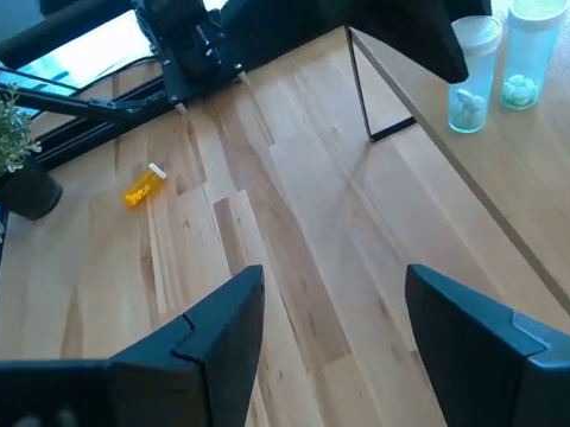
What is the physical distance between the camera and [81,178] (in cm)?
58.9

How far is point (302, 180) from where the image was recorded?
0.449 metres

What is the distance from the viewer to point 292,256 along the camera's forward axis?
15.78 inches

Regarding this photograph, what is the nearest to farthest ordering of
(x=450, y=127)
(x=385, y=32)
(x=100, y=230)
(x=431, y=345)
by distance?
(x=431, y=345) → (x=385, y=32) → (x=450, y=127) → (x=100, y=230)

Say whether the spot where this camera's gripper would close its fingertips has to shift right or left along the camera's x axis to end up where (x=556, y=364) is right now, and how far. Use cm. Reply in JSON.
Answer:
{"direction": "right", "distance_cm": 2.4}

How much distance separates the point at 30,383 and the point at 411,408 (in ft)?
1.047

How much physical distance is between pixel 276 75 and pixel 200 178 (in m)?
0.197

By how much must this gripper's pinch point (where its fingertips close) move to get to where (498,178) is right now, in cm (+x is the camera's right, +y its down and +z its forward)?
(10.4, -3.9, 10.2)

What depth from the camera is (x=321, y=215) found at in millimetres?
416

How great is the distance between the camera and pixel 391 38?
0.203 metres

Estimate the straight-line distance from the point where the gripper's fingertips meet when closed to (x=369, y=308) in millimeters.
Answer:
255

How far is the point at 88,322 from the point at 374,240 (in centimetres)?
33.0

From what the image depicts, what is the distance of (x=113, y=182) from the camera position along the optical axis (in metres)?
0.560

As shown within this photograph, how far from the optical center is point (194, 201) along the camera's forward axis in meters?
0.488

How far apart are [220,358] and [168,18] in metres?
0.562

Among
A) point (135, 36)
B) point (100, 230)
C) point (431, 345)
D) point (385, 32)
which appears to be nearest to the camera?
point (431, 345)

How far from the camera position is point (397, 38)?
0.201 meters

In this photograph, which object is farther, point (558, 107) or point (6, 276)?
point (6, 276)

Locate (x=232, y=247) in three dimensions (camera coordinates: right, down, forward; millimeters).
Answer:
(-58, 38, 432)

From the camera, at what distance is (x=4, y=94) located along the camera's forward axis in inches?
19.85

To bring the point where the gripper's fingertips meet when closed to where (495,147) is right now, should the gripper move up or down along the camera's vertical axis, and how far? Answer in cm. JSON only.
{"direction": "up", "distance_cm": 5.8}

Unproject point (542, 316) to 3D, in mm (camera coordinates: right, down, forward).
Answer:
(208, 83, 298)

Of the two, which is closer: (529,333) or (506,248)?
(529,333)

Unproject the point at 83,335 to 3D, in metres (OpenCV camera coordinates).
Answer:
(-0.222, 0.135, 0.435)

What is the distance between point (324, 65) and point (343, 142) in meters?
0.154

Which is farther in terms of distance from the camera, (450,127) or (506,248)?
(506,248)

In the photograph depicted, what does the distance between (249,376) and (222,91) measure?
1.828ft
